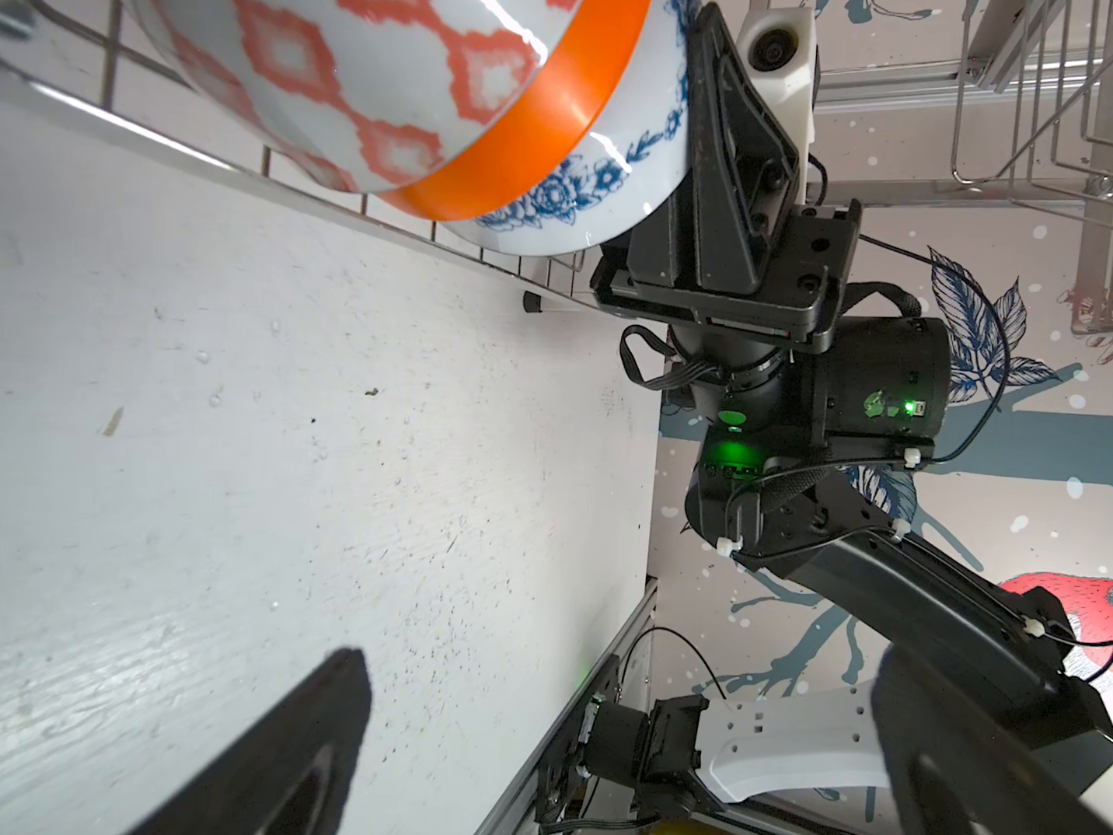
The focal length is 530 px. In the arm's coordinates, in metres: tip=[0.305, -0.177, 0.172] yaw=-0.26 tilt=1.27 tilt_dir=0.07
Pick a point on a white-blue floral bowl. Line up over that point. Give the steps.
White-blue floral bowl: at (613, 181)
Where the gripper would land: (51, 540)
Gap right in the picture: about 0.071 m
Gap up in the picture: about 0.091 m
Picture right, in the arm's axes = (cos(yaw), sin(yaw)) = (cos(-0.26), sin(-0.26)) = (0.966, -0.257)
Picture up, in the arm's axes = (-sin(yaw), cos(yaw)) = (0.257, 0.966)
Move = gap right * picture right + gap up * picture up = 0.071 * (0.966, -0.257) + 0.091 * (0.257, 0.966) = (0.092, 0.070) m
Target = tip + move = (0.305, -0.177) + (0.092, 0.070) = (0.397, -0.107) m
Distance to move = sqrt(0.092^2 + 0.070^2) = 0.116 m
Lined up already (within 0.02 m)? 0.116 >= 0.02, so no
